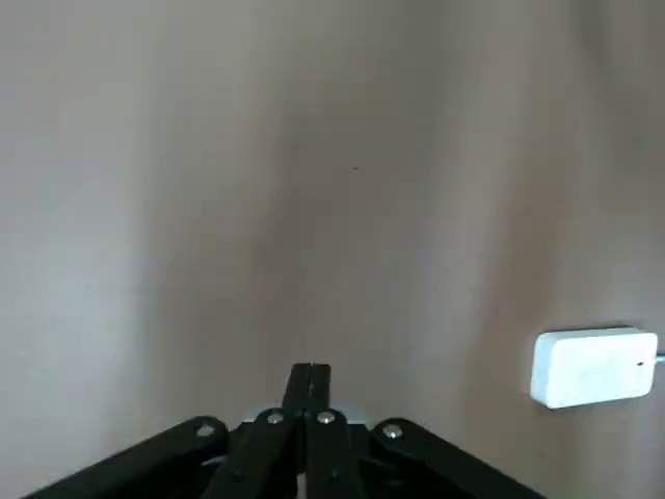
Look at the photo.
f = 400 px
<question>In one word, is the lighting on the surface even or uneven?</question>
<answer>Uneven</answer>
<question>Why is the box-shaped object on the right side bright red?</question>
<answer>It isn't red; the box-shaped object on the right is white.</answer>
<question>State how much farther from the camera the spot at pixel (591, 308) is than the spot at pixel (328, 18). Use centimeters. Just the number.</question>
<answer>15.8</answer>
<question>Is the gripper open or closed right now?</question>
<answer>The gripper is closed, with its fingertips together.</answer>
<question>With the spot at pixel (101, 344) as zero, what's the depth of the spot located at (593, 366), in centimeters? Just the number.</question>
<answer>16.3</answer>
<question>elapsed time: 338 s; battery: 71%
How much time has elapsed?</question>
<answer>338 seconds</answer>
